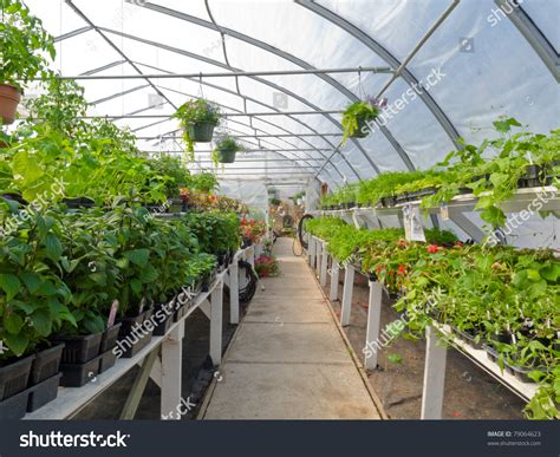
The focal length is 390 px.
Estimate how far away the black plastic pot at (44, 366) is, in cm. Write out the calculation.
Endpoints: (63, 343), (30, 385)
True size ~ 13.5 cm
Size in pixels = sqrt((63 - 30)**2 + (385 - 343)**2) = 53 px
Depth = focal length * true size / size in pixels = 390 * 13.5 / 53 = 99.3 cm
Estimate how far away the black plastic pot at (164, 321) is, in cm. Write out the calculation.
Endpoints: (165, 303), (161, 335)
True size ~ 14.5 cm
Size in pixels = sqrt((165 - 161)**2 + (335 - 303)**2) = 32 px
Depth = focal length * true size / size in pixels = 390 * 14.5 / 32 = 176.7 cm
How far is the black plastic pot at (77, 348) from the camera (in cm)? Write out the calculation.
Endpoints: (53, 340), (102, 336)
True size ~ 14.1 cm
Size in pixels = sqrt((102 - 53)**2 + (340 - 336)**2) = 49 px
Depth = focal length * true size / size in pixels = 390 * 14.1 / 49 = 112.2 cm
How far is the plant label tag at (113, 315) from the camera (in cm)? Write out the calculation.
Endpoints: (116, 299), (109, 327)
True size ~ 9.3 cm
Size in pixels = sqrt((116 - 109)**2 + (327 - 299)**2) = 29 px
Depth = focal length * true size / size in pixels = 390 * 9.3 / 29 = 125.1 cm
